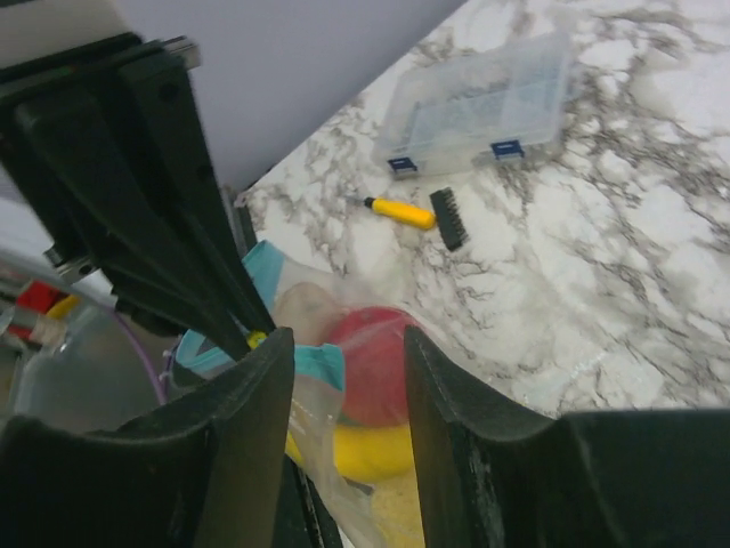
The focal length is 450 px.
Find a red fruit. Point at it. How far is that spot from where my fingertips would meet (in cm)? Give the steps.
Where the fingertips would meet: at (349, 335), depth ≈ 14.9 cm
Red fruit: at (368, 336), depth ≈ 26.2 cm
Forward = object depth − fingertip depth = 26.2 − 14.9 = 11.3 cm
Right of the fingertips ≈ 0.7 cm
Down from the fingertips ≈ 1.5 cm
Distance = √(forward² + right² + down²) = √(11.3² + 0.7² + 1.5²) = 11.4 cm
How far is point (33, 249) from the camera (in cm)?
41.3
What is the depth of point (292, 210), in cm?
62.1
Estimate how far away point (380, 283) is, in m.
0.472
